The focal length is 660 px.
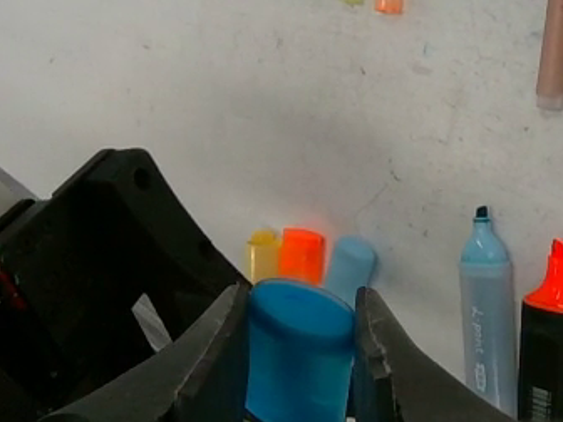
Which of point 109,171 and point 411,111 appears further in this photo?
point 411,111

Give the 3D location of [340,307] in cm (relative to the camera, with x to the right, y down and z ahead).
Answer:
(1.4, 2.2, 14.9)

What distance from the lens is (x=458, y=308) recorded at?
1.010 ft

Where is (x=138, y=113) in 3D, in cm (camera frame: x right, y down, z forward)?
(-10.7, -7.4, 50.8)

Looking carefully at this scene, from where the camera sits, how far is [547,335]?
10.15 inches

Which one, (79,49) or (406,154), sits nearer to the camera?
(406,154)

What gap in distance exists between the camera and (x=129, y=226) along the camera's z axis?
21.4cm

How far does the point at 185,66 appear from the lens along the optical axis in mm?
457

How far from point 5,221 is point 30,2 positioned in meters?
0.493

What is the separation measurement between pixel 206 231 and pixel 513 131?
9.32 inches

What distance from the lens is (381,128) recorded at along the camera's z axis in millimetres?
333

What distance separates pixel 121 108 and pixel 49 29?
0.140 metres

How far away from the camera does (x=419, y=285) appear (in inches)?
12.76

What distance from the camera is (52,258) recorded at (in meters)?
0.202

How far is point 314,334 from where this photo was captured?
0.471 feet

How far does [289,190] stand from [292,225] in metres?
0.021

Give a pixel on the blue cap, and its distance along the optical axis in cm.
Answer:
[299,362], 14.6 cm

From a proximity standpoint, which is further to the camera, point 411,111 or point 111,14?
point 111,14
